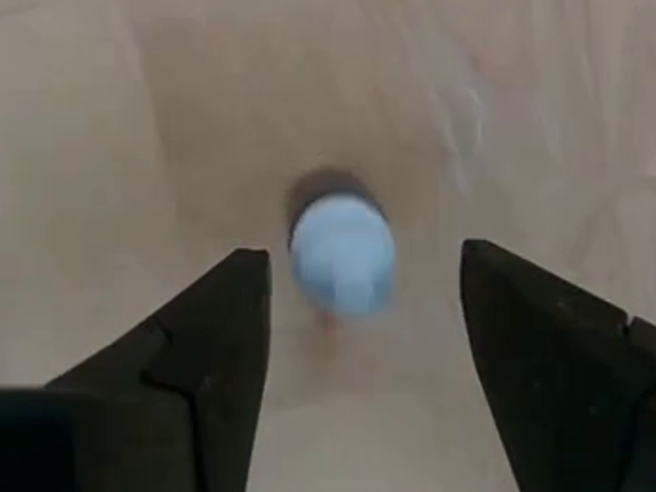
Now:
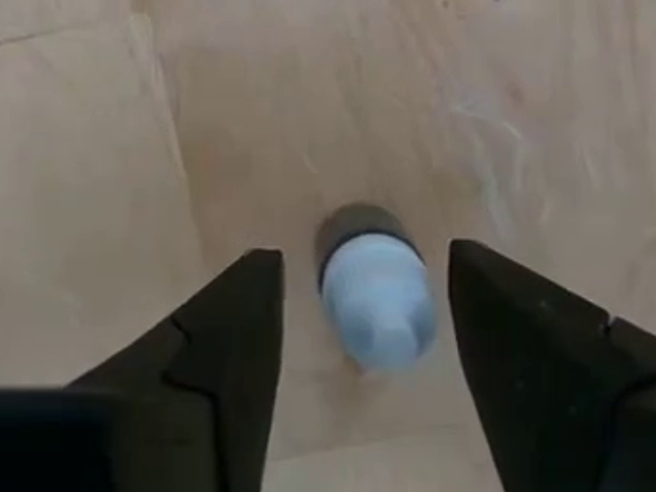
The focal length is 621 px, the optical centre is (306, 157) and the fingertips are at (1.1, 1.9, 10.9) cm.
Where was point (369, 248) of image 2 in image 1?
[336, 210]
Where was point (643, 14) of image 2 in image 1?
out of view
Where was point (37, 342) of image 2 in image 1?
[26, 305]
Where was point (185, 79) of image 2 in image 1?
[159, 51]
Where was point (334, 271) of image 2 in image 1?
[302, 232]
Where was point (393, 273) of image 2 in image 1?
[358, 233]
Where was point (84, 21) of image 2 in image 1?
out of view
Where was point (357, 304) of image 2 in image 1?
[323, 260]
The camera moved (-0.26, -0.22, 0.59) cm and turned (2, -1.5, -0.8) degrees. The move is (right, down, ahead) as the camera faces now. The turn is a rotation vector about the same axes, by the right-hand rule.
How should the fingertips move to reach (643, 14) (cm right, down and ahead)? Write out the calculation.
Same point in image 1: out of view, so can't triangulate
Estimated depth ~ 12.3 cm
Right of the camera = (x - centre x) * depth / focal length = (643 - 306) * 12.3 / 621 = 6.7 cm
Down from the camera = (y - centre y) * depth / focal length = (14 - 157) * 12.3 / 621 = -2.8 cm
From the fingertips = (right, down, depth) - fingertips = (6.7, -2.8, 12.3) - (1.1, 1.9, 10.9) = (5.6, -4.7, 1.4) cm
Would closing now pinch that exact spot? no
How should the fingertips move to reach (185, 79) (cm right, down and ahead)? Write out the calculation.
Same point in image 1: (159, 51)
Lens distortion: small
Corrected for the turn = (159, 51) rotated by (-2, 1.5, 0.8) degrees = (178, 72)
Shift in x = 178 - 185 = -7 px, too small to triangulate
Estimated depth ~ 12.4 cm
Right of the camera = (x - centre x) * depth / focal length = (185 - 306) * 12.4 / 621 = -2.4 cm
Down from the camera = (y - centre y) * depth / focal length = (79 - 157) * 12.4 / 621 = -1.6 cm
From the fingertips = (right, down, depth) - fingertips = (-2.4, -1.6, 12.4) - (1.1, 1.9, 10.9) = (-3.5, -3.5, 1.5) cm
Would closing now pinch that exact spot? no
